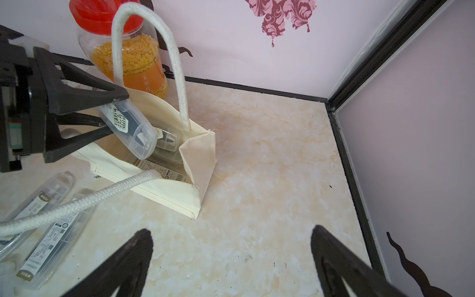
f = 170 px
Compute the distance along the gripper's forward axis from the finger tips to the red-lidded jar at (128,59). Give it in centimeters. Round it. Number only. 29
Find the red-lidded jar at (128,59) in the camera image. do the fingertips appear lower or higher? lower
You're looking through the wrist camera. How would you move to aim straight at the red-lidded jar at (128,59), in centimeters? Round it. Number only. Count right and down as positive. (-20, -8)
